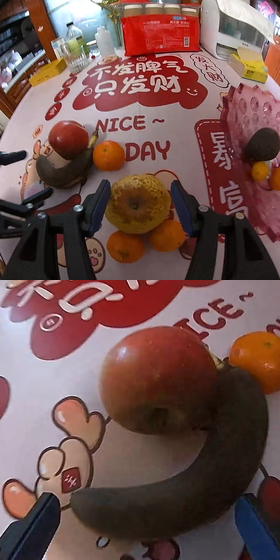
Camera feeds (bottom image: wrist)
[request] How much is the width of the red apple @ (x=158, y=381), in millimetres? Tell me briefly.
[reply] 61 mm or so.
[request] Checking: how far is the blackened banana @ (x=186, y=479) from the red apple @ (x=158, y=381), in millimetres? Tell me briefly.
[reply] Somewhere around 50 mm.
